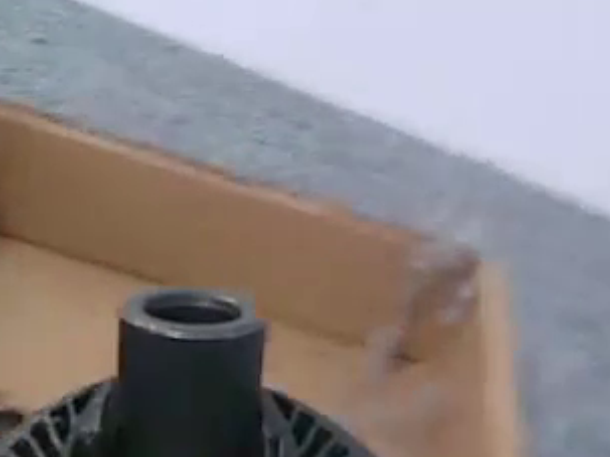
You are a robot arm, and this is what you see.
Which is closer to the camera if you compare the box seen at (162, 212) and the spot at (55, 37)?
box seen at (162, 212)
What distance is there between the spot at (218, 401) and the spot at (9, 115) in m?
0.191
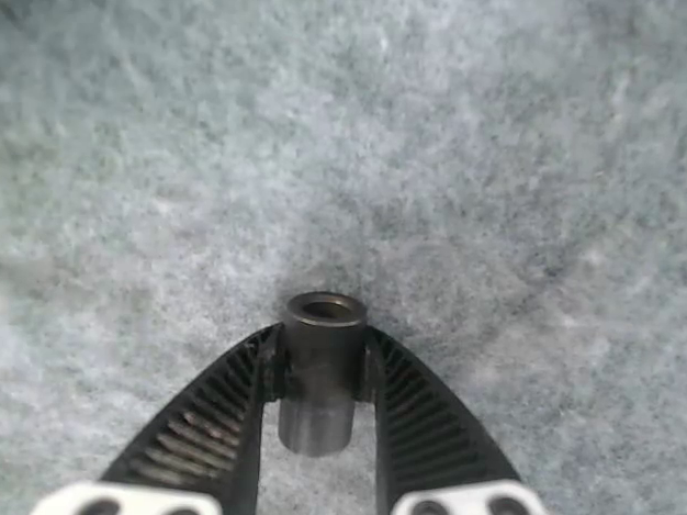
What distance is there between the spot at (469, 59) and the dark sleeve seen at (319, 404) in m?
0.080
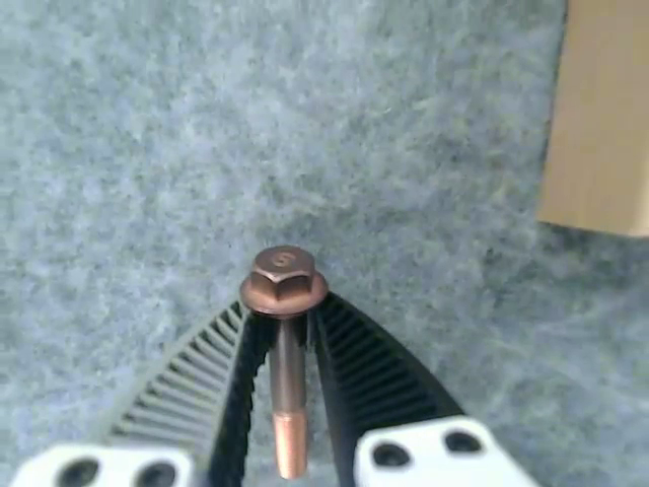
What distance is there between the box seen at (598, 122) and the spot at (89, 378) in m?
0.147
